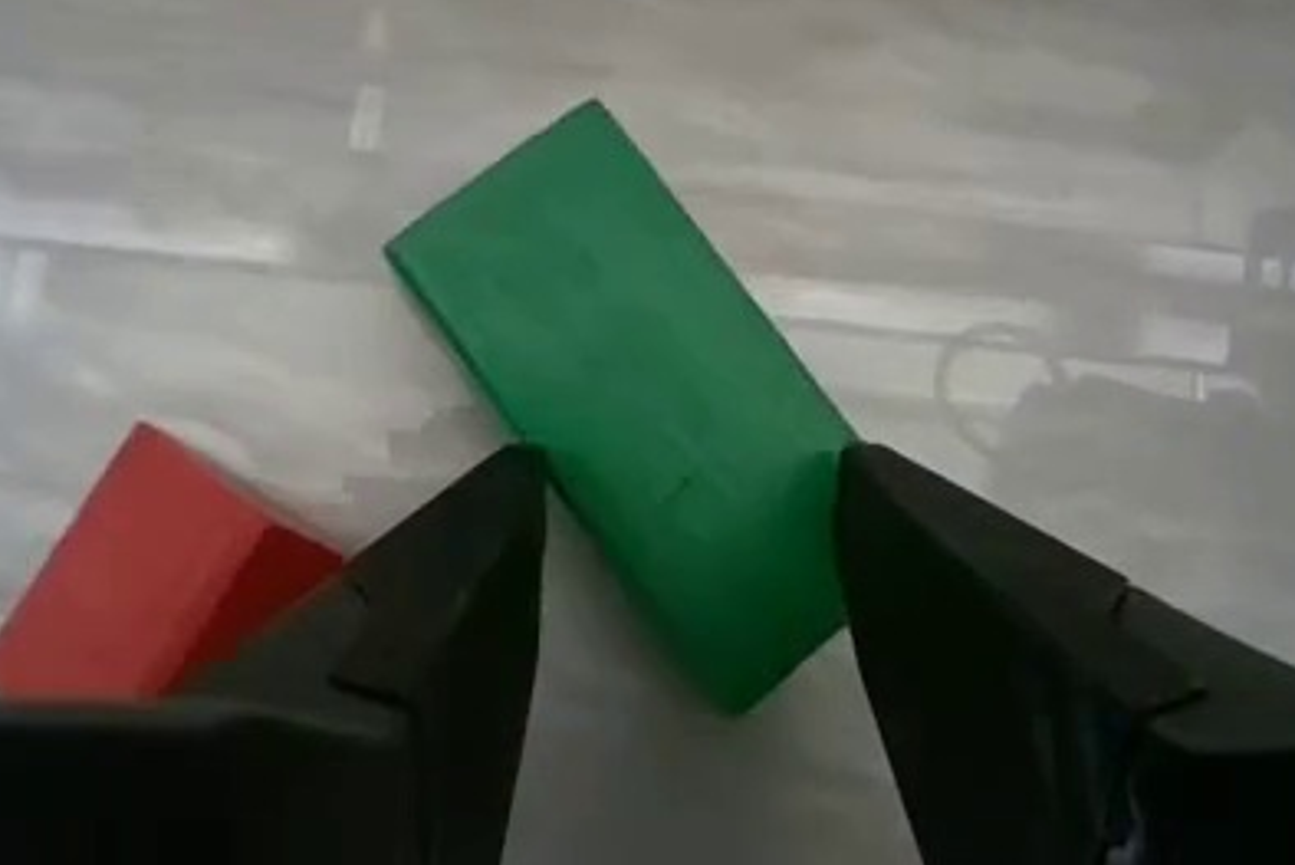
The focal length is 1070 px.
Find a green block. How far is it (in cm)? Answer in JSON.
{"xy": [612, 337], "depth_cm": 11.1}
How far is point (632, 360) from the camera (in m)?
0.110
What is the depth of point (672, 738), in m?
0.115
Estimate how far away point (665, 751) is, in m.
0.114
